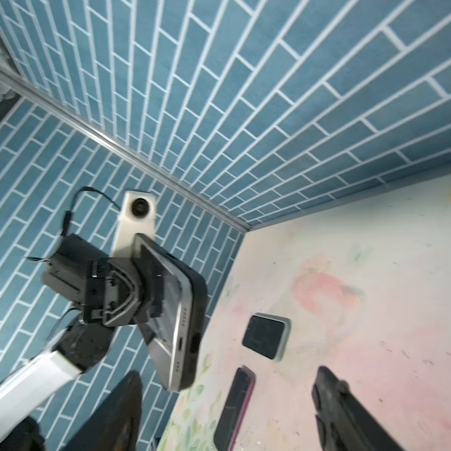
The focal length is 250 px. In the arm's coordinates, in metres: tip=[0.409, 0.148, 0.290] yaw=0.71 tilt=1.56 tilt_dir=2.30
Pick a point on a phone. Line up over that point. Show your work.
Phone: at (174, 308)
Going straight down, the gripper lands: right of the picture
Gap right in the picture ≈ -0.038 m
Gap up in the picture ≈ 0.063 m
Picture right, in the arm's axes = (cos(yaw), sin(yaw)) = (cos(0.71), sin(0.71)) = (0.758, 0.652)
Picture up, in the arm's axes = (-sin(yaw), cos(yaw)) = (-0.652, 0.758)
Move = gap right × picture right + gap up × picture up = -0.038 × (0.758, 0.652) + 0.063 × (-0.652, 0.758) = (-0.070, 0.023) m
Goal = tip + move = (0.409, 0.148) + (-0.070, 0.023) = (0.339, 0.171) m
Length of the move = √((-0.070)² + 0.023²) = 0.074 m
Lined up to begin with (within 0.02 m)? 0.074 ≥ 0.02, so no
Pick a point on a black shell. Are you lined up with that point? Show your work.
Black shell: at (200, 296)
Going straight down, the gripper lands: right of the picture
Gap right in the picture ≈ -0.018 m
Gap up in the picture ≈ 0.060 m
Picture right, in the arm's axes = (cos(yaw), sin(yaw)) = (cos(0.71), sin(0.71)) = (0.758, 0.652)
Picture up, in the arm's axes = (-sin(yaw), cos(yaw)) = (-0.652, 0.758)
Move = gap right × picture right + gap up × picture up = -0.018 × (0.758, 0.652) + 0.060 × (-0.652, 0.758) = (-0.053, 0.034) m
Goal = tip + move = (0.409, 0.148) + (-0.053, 0.034) = (0.356, 0.182) m
Length of the move = √((-0.053)² + 0.034²) = 0.063 m
Lined up (within 0.02 m)? 0.063 ≥ 0.02, so no
